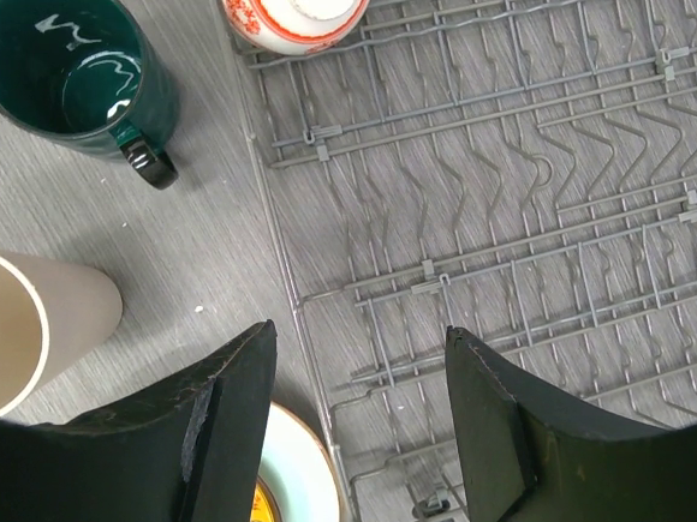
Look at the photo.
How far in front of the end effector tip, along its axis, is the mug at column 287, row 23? Approx. 22.1 centimeters
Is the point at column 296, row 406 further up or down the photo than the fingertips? Down
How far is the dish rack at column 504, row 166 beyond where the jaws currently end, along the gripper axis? Approx. 23.0 centimeters
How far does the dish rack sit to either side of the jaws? 11.0 centimeters right
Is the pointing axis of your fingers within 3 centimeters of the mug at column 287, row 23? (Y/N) N
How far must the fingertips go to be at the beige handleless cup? Approx. 16.5 centimeters
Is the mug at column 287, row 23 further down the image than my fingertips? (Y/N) N
